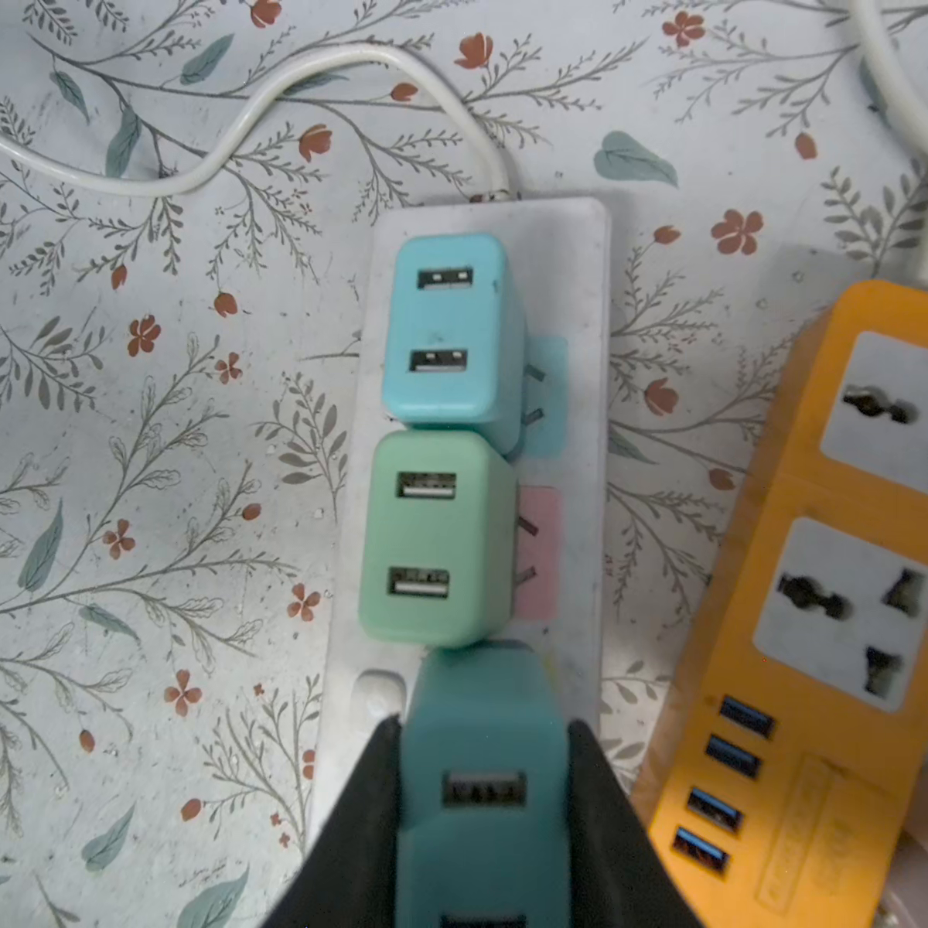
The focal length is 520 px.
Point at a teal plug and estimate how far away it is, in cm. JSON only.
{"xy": [485, 745], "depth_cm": 7.8}
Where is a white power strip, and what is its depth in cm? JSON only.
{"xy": [551, 233], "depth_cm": 16.0}
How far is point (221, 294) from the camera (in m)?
0.217
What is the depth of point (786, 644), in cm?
12.9
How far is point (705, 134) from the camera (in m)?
0.189
